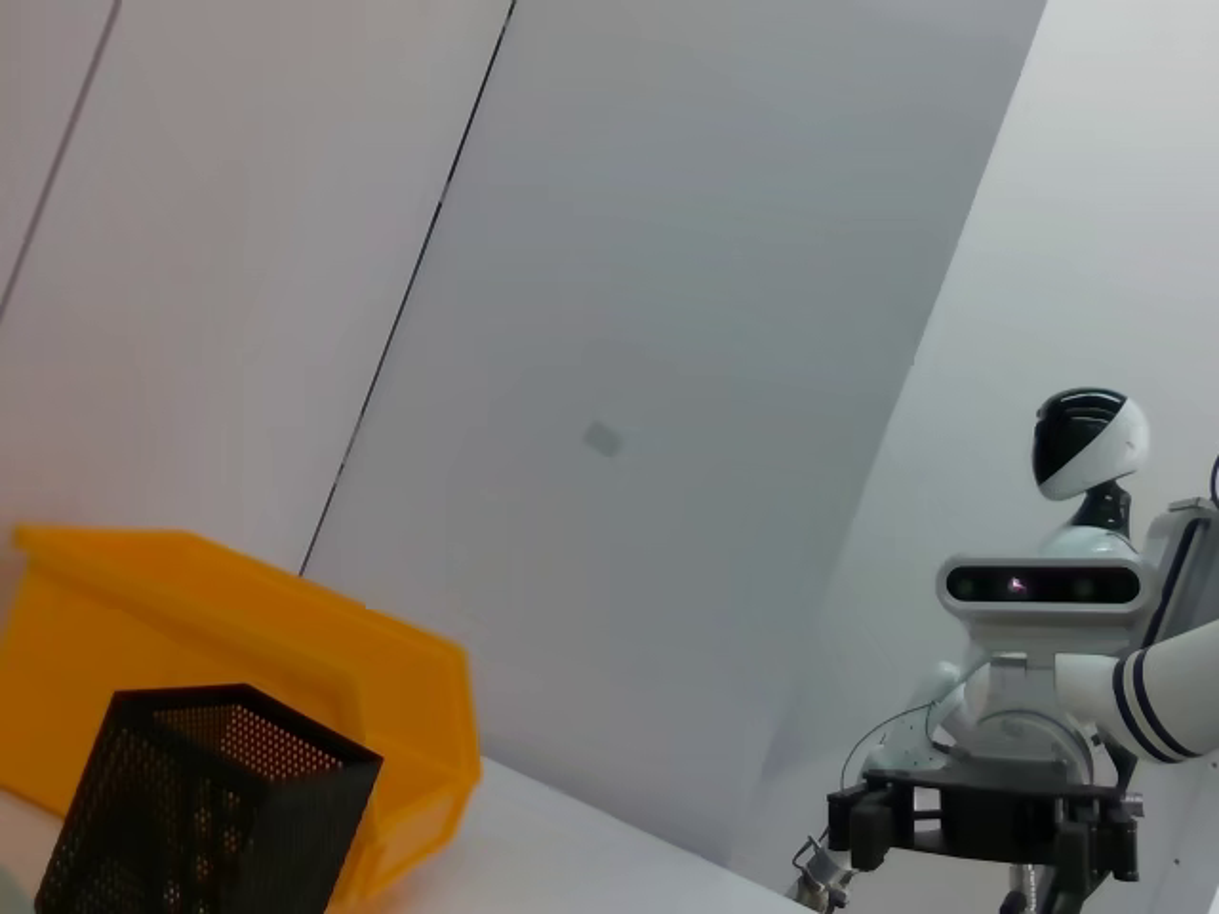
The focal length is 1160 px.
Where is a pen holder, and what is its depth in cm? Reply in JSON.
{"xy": [202, 810], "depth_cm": 37.9}
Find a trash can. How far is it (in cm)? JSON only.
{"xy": [250, 650], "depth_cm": 50.8}
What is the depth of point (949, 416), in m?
2.324
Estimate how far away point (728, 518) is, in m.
0.876
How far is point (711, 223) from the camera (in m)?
0.887
